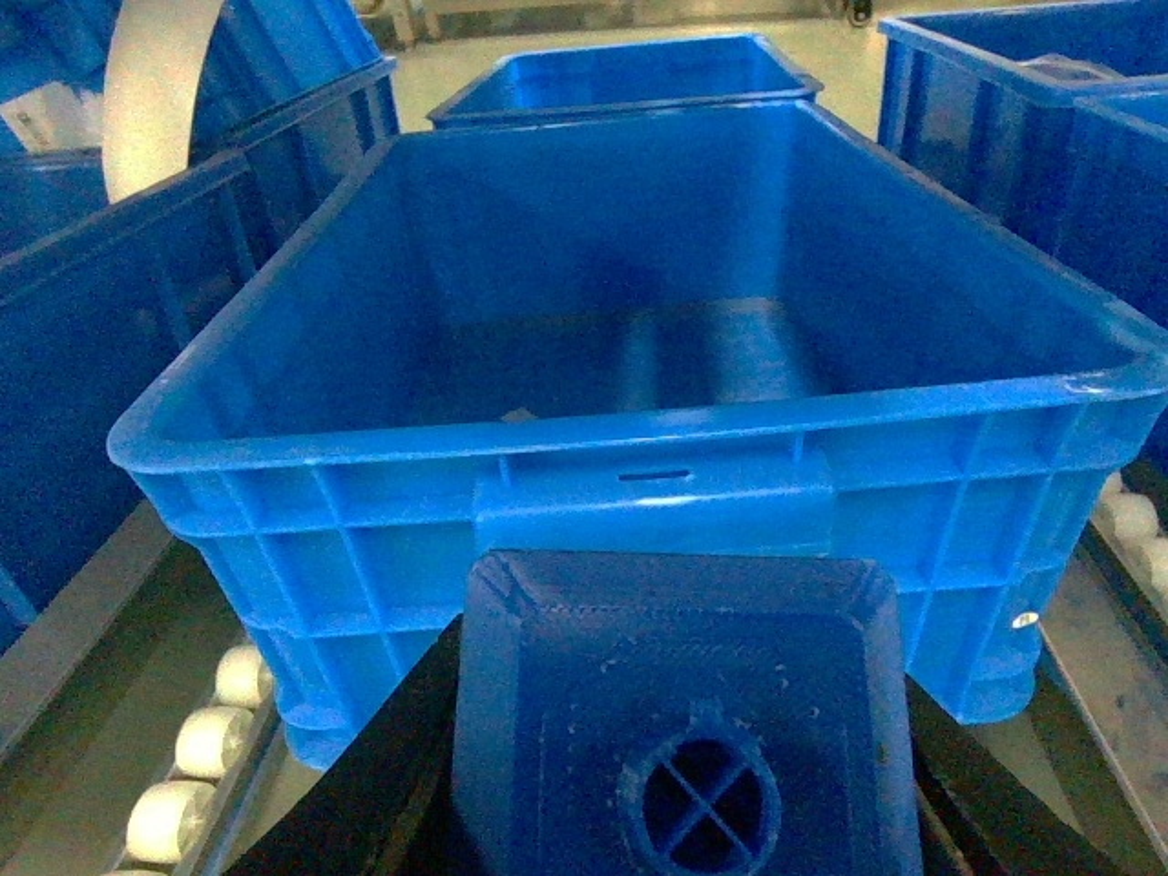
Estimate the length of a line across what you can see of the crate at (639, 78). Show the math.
Actual size: about 32.6 cm
Edge pixels: (457, 94), (797, 66)
Size in pixels = sqrt((797 - 457)^2 + (94 - 66)^2) = 341 px
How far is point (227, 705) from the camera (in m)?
0.349
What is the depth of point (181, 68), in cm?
49.9
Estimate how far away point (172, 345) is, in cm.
48.6
